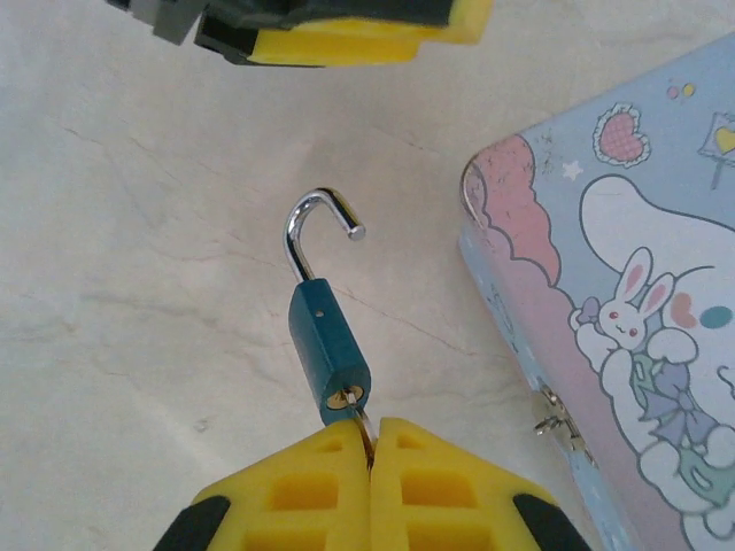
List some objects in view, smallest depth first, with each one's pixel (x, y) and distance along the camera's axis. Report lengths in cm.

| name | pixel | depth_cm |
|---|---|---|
| teal padlock | [338, 374] | 9.3 |
| cartoon zipper case | [597, 238] | 12.9 |

